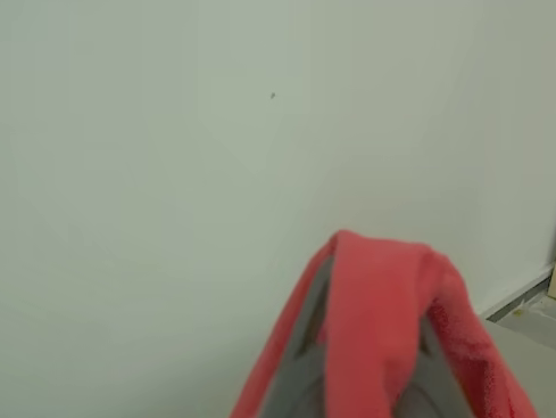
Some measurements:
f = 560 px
the spot at column 255, row 246 camera distance - 631 mm
depth of the spot at column 281, row 80 - 598 mm
the spot at column 118, row 370 z distance from camera - 551 mm
camera range to the spot at column 272, row 182 - 626 mm
